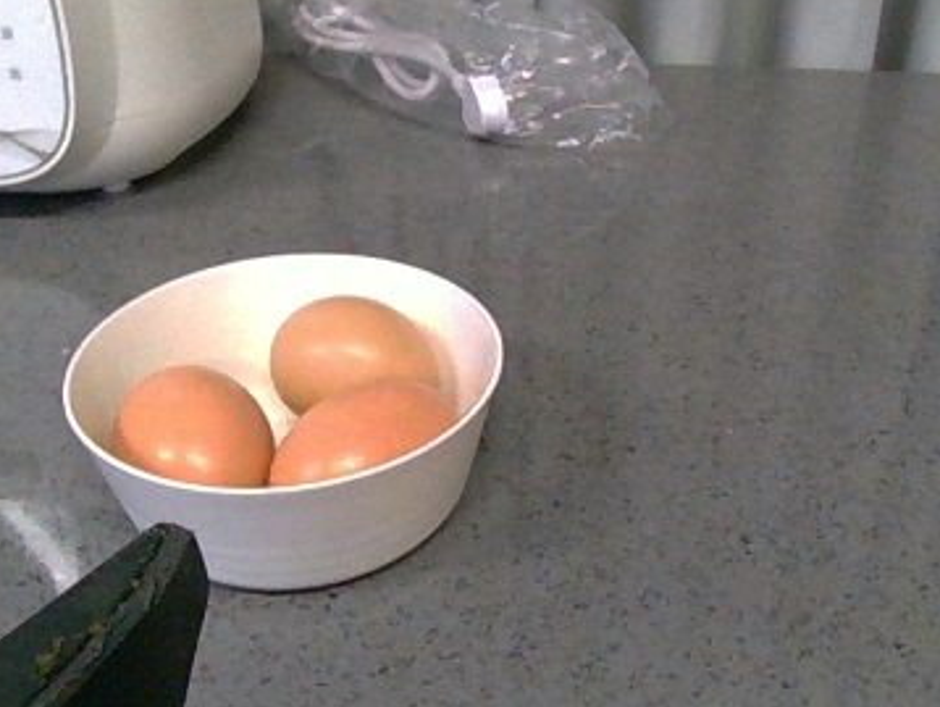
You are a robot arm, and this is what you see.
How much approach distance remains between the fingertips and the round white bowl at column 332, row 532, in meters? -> around 0.12 meters
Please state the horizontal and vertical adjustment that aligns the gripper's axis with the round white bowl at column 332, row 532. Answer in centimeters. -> left: 6 centimeters, down: 10 centimeters
